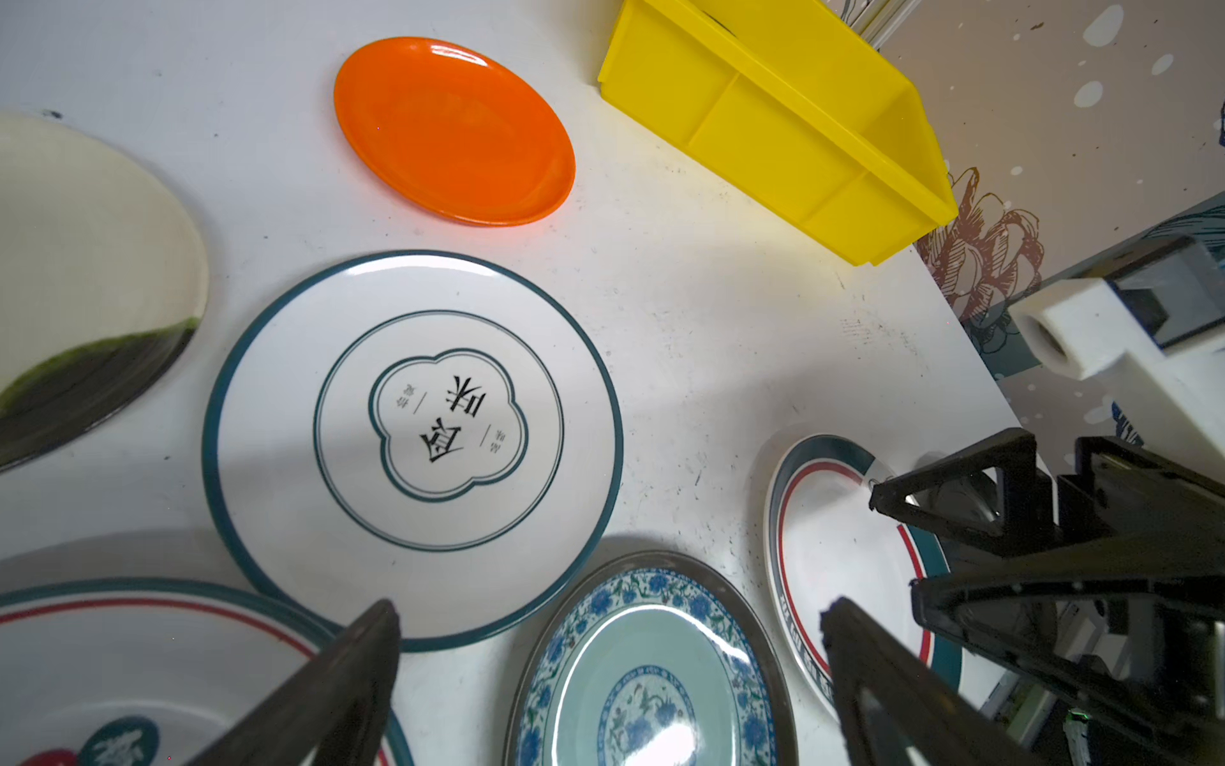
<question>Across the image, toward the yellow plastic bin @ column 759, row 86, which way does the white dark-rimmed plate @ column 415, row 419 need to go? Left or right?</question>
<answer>right</answer>
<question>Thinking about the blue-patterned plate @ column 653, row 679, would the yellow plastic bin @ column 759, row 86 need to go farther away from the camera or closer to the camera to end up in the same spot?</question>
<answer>closer</answer>
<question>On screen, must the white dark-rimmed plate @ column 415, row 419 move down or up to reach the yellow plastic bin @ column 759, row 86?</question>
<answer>up</answer>
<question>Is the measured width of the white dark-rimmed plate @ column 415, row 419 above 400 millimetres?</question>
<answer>no</answer>
